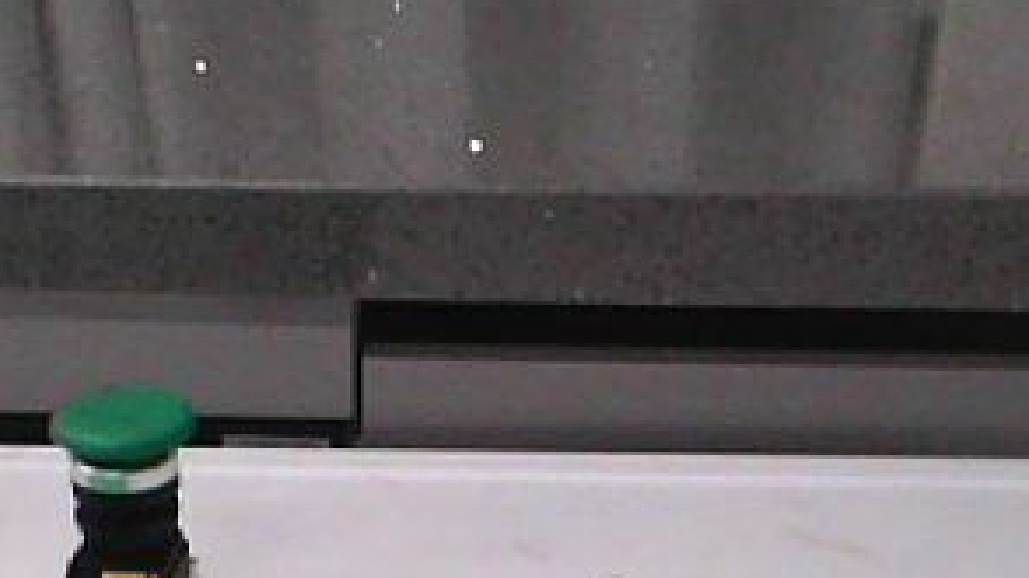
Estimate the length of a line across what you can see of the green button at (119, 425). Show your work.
Real size: about 3.6 cm
Edges: (54, 425), (194, 425)
Size in pixels = 194 - 54 = 140 px
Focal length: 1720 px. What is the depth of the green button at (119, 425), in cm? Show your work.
Depth = focal length * real size / size in pixels = 1720 * 3.6 / 140 = 44.2 cm
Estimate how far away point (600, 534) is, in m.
0.555
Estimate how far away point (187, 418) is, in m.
0.455
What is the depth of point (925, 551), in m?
0.543
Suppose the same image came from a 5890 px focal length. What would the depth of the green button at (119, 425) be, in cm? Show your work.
Depth = focal length * real size / size in pixels = 5890 * 3.6 / 140 = 151.5 cm
